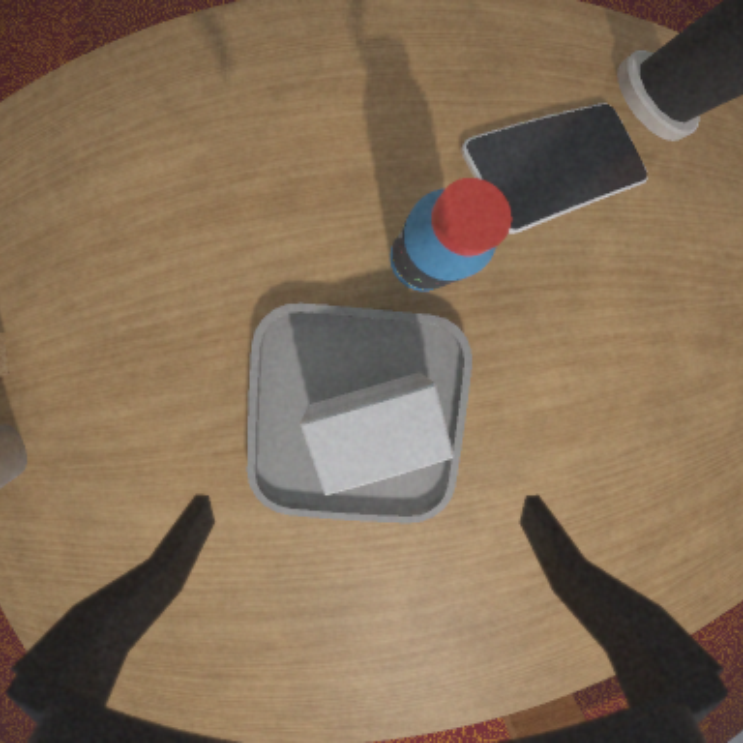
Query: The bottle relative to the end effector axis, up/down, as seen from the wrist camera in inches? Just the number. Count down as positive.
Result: -2.9
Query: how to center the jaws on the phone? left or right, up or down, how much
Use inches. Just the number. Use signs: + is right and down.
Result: (5.3, -5.3)
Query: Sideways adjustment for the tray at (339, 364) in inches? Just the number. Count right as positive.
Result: -0.7
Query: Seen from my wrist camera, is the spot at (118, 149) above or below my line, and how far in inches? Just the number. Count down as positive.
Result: -6.1
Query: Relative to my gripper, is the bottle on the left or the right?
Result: right
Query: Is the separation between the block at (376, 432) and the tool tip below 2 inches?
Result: No.
